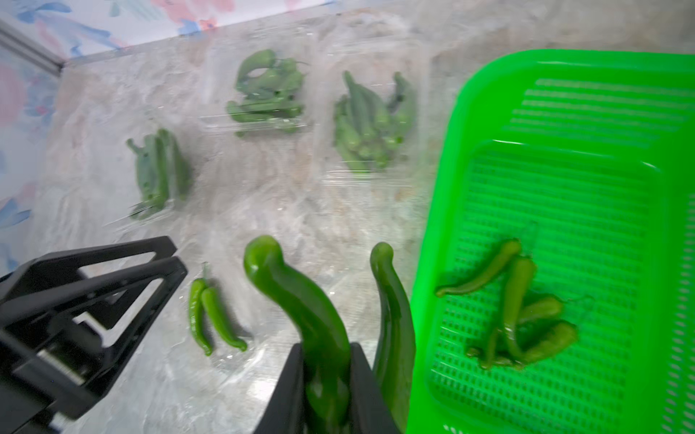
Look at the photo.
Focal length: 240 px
3D distance between the surface at (209,417) and the surface at (238,210): 11 in
3D distance between the surface at (186,106) and the surface at (150,26): 8 in
3D distance between the surface at (565,22) and the surface at (161,374): 29 in
lens-to-surface at (209,417) distance: 13 in
the surface at (238,210) distance from lens: 15 in
less depth (the surface at (186,106) vs the surface at (161,374)): the surface at (161,374)
camera range to the surface at (348,357): 3 in
closer to viewer the surface at (150,26) vs the surface at (565,22): the surface at (565,22)
